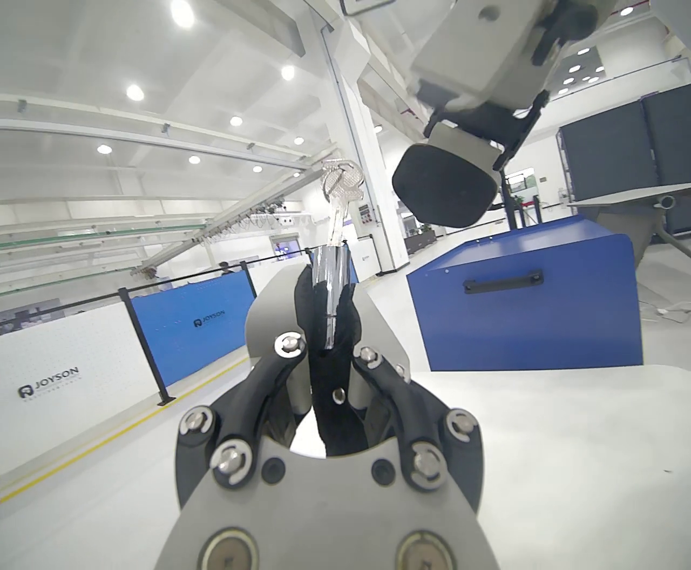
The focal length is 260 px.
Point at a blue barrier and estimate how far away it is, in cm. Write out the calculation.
Position in the image: (192, 325)
Opposite edges: (187, 284), (215, 359)
Size in the image = √((215 − 187)² + (359 − 284)²) = 80 px
True size ≈ 100.2 cm
Distance = focal length × true size ÷ size in the image = 260 × 100.2 ÷ 80 = 325.6 cm
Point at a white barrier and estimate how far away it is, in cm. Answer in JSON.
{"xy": [70, 373], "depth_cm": 229.0}
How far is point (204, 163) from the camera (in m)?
5.26
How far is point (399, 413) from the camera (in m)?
0.07
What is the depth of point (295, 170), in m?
6.17
